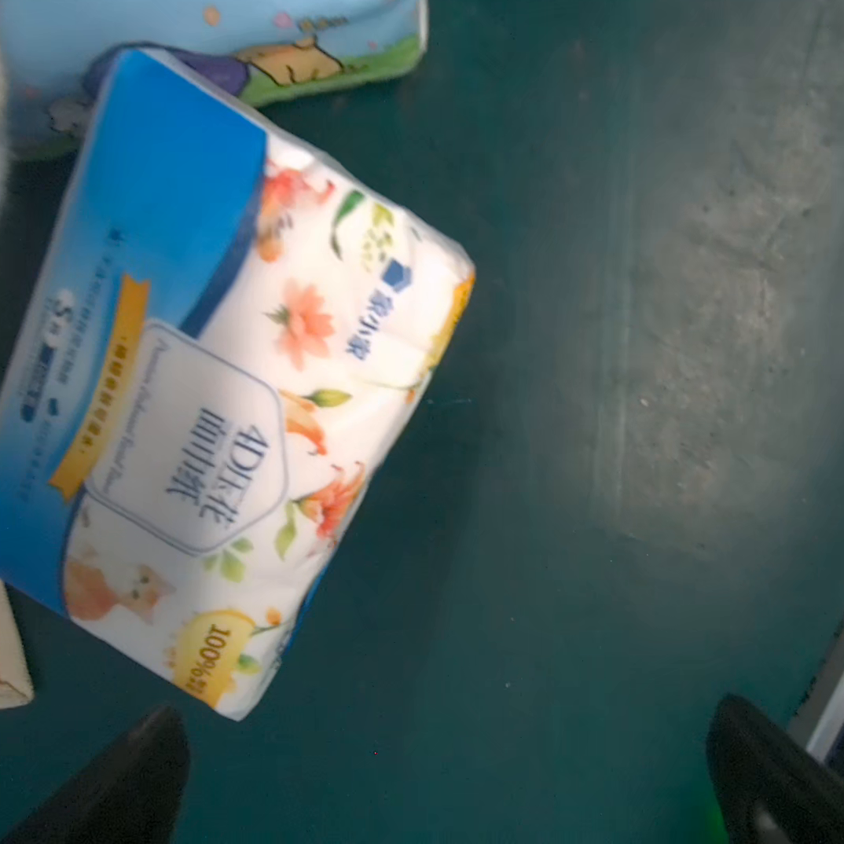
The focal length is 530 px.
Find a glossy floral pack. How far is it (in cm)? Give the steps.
Pixel: (246, 308)
Edge pixels: (65, 614), (311, 147)
Size in pixels = √((311 - 65)² + (614 - 147)²) = 528 px
True size ≈ 11.4 cm
Distance = focal length · true size / size in pixels = 530 · 11.4 / 528 = 11.4 cm
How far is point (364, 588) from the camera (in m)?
0.204
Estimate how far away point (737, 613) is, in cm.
19.6
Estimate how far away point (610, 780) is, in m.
0.215
